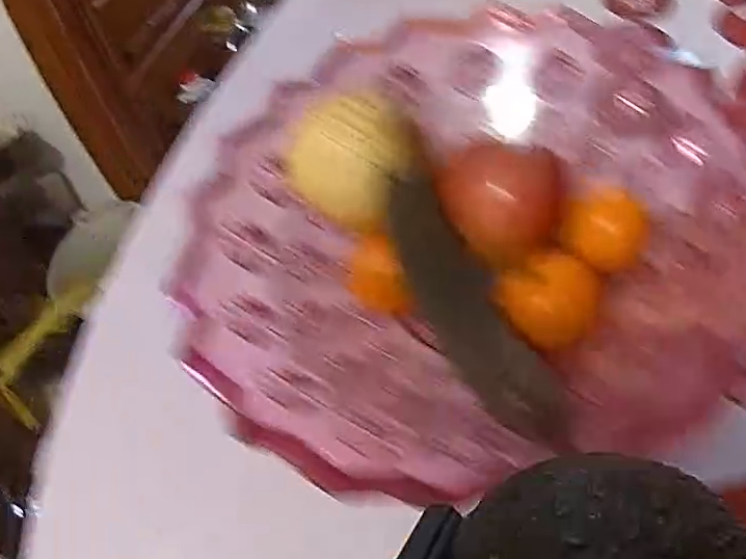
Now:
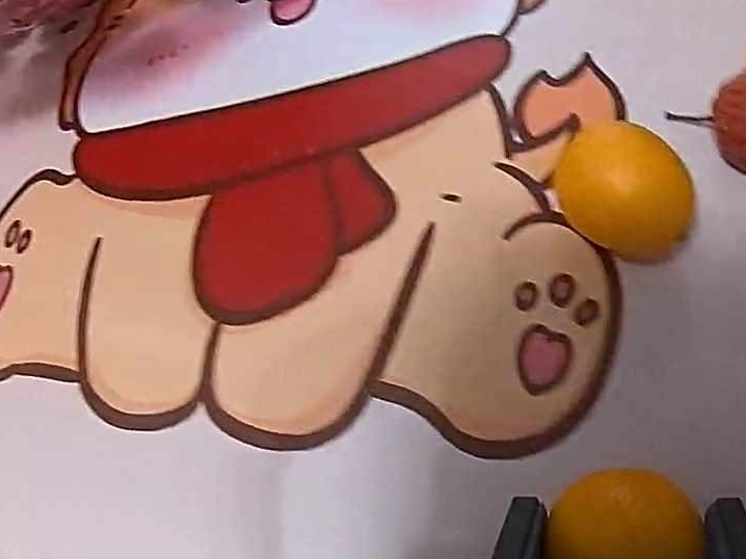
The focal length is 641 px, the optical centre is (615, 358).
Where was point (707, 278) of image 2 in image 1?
out of view
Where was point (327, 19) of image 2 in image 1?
out of view
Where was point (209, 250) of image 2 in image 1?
out of view
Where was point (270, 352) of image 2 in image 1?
out of view
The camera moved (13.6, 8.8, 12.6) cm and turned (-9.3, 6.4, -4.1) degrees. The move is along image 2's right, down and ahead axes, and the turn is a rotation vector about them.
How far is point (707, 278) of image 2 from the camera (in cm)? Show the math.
In image 1: out of view, so can't triangulate
Depth by eye ≈ 17.1 cm
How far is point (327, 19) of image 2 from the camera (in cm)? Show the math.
In image 1: out of view, so can't triangulate
Depth by eye ≈ 17.4 cm
